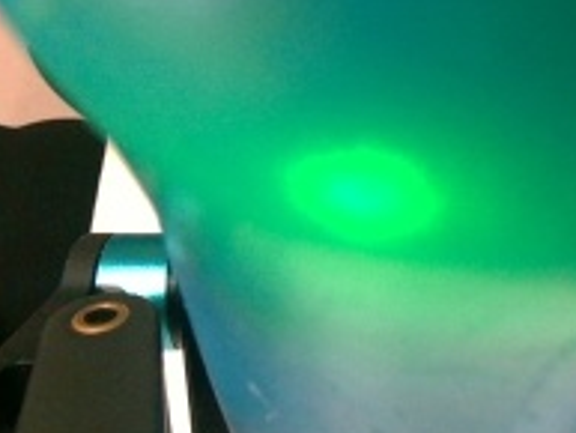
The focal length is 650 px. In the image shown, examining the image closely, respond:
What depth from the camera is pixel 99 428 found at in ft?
0.202

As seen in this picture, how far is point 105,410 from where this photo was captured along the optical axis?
0.209 feet

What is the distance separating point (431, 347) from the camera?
0.186ft

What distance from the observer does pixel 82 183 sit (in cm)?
37.8

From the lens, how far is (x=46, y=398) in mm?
65

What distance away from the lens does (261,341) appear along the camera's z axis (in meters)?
0.066

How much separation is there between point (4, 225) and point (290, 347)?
1.095 feet

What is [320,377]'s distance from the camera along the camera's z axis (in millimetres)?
65

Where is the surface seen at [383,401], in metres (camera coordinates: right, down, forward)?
(0.009, 0.018, 0.064)

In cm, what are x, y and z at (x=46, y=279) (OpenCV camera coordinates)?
(-12.2, 3.1, 34.5)

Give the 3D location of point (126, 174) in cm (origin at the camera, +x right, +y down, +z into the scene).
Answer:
(-6.3, -1.7, 26.3)

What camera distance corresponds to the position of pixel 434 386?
60mm

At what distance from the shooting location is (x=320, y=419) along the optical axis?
2.80 inches
